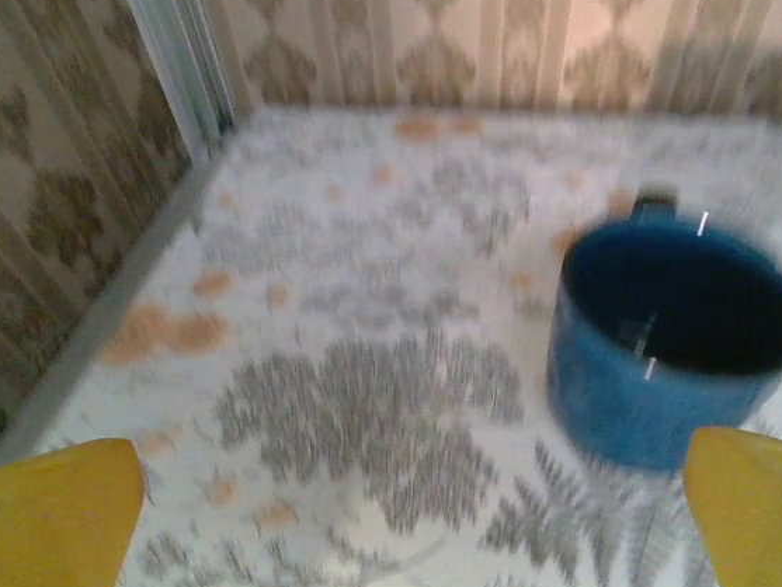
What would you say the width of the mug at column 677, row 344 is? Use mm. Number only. 111
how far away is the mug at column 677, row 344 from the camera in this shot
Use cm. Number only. 25.8
